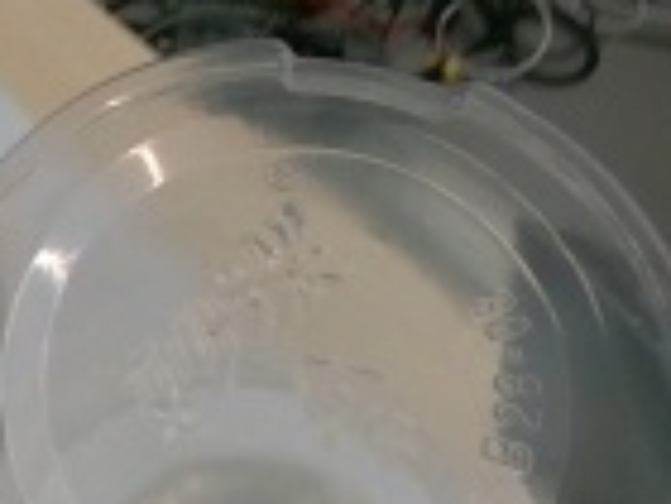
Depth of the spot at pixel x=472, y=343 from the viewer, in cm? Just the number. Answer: 8.6
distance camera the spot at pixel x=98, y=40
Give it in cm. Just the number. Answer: 45.7
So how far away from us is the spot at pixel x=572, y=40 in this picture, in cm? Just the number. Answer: 143.8
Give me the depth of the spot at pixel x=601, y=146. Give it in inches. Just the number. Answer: 53.4
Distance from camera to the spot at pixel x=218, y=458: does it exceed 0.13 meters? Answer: No.
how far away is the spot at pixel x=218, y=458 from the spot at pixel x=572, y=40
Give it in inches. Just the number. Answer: 55.9
